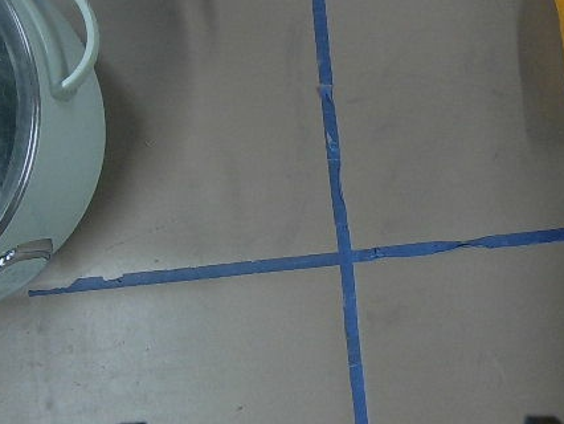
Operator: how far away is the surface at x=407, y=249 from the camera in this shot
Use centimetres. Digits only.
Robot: 47.4
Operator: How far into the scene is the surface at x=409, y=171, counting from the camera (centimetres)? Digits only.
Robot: 47.2
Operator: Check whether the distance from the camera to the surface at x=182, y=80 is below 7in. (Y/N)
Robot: N.
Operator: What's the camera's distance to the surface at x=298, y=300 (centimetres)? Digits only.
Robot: 47.8
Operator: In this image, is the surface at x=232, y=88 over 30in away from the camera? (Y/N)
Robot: N.
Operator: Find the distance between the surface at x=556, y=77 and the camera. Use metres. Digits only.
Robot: 0.466
